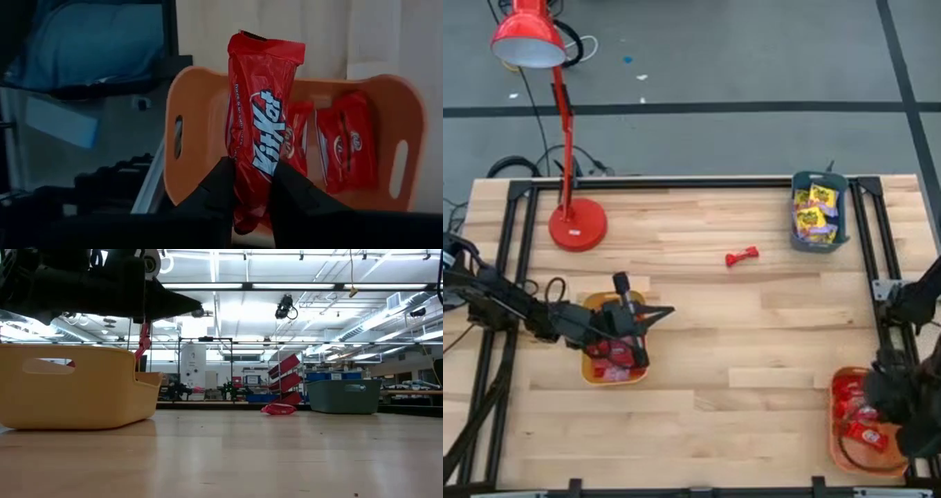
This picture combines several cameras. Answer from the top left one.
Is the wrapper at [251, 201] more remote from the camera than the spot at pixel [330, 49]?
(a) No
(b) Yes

(a) No

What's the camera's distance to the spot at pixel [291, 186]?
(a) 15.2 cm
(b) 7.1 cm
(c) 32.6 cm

(b) 7.1 cm

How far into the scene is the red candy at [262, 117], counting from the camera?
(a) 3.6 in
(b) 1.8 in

(a) 3.6 in

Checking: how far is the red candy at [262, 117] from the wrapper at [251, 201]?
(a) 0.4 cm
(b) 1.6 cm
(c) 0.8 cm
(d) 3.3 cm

(d) 3.3 cm

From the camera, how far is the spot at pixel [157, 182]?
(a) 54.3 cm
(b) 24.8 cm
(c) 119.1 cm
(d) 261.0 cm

(b) 24.8 cm

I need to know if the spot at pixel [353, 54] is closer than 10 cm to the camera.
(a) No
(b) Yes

(a) No

